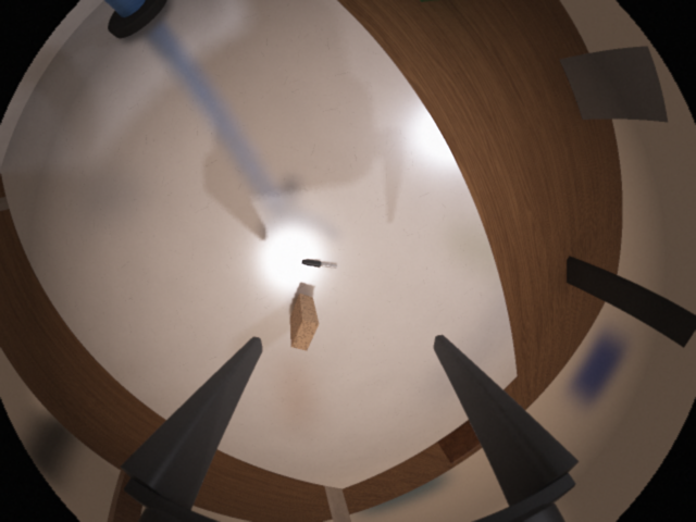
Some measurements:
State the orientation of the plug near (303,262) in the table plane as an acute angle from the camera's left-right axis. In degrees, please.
approximately 12°

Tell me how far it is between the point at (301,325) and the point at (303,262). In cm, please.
approximately 6.6 cm

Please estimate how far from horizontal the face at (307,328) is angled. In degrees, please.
approximately 1°

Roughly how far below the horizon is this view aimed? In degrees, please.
approximately 68°

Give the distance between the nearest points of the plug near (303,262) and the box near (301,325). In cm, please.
approximately 3.2 cm

